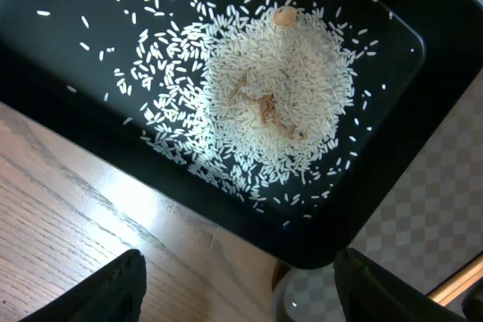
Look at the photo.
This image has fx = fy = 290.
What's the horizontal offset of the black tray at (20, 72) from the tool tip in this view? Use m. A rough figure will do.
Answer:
Around 0.14 m to the left.
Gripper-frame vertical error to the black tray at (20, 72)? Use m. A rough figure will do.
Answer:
Move 0.04 m up.
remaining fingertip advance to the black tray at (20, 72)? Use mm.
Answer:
Close to 114 mm.
